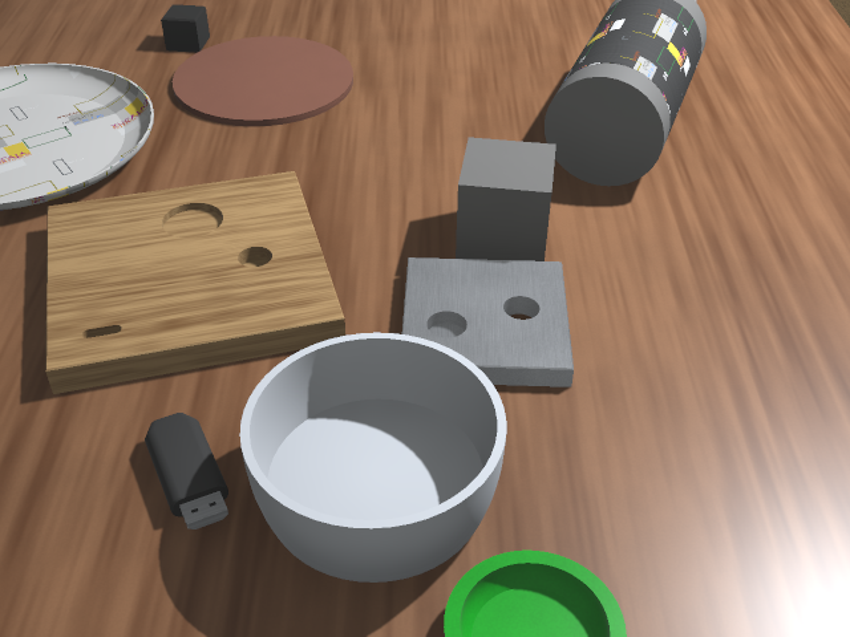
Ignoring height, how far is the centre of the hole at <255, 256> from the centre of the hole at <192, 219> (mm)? 42 mm
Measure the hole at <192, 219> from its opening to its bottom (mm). 4 mm
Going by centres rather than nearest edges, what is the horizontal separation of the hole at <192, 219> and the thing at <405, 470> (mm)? 170 mm
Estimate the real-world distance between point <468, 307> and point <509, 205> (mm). 51 mm
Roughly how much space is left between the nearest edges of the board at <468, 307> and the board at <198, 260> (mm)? 23 mm
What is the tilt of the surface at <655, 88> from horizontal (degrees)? 42°
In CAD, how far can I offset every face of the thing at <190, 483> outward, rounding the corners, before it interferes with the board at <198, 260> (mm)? 31 mm
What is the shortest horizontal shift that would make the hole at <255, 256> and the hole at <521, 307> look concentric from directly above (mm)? 117 mm
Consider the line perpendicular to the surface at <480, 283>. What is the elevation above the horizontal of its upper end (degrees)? 90°
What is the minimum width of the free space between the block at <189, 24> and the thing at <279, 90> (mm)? 4 mm
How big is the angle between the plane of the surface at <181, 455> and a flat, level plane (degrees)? 0°
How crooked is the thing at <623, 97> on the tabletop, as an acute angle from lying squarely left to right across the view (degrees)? 68°
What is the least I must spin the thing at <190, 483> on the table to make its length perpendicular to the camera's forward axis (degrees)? 64°
